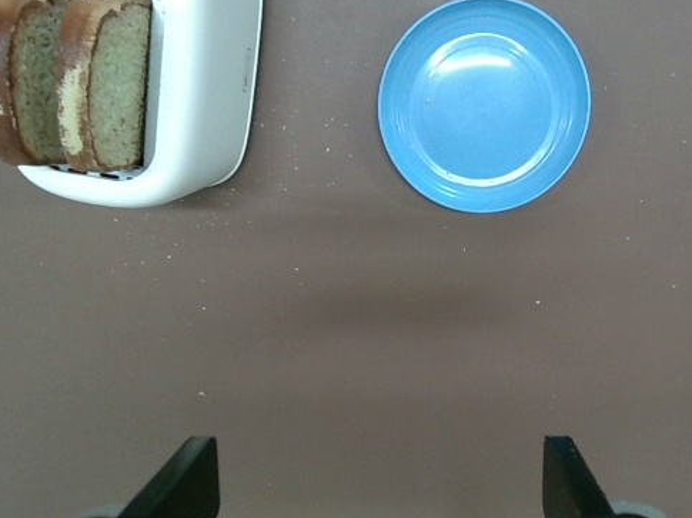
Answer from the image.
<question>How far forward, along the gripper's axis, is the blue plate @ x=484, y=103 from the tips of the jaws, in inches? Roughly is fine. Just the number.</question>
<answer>15</answer>
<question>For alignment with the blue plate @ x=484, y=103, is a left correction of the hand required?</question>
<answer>No</answer>
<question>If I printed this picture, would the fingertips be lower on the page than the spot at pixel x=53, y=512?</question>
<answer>No</answer>
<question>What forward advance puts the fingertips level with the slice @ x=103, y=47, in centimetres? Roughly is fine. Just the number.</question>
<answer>16</answer>
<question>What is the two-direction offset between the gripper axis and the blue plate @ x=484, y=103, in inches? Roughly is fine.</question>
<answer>right 3, then up 6</answer>
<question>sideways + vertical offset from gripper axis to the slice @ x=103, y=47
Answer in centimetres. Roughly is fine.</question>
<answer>left 17, then up 16</answer>
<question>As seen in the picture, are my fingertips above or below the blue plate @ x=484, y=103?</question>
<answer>Below</answer>
